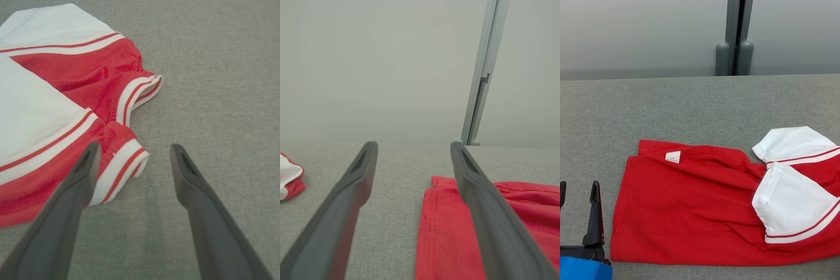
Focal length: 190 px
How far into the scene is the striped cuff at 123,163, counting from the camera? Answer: 5.6 in
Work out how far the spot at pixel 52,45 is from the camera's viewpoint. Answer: 7.9 in
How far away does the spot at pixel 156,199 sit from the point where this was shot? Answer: 6.6 in
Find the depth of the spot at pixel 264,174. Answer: 7.1 in
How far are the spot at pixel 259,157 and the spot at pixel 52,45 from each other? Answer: 9.6 in
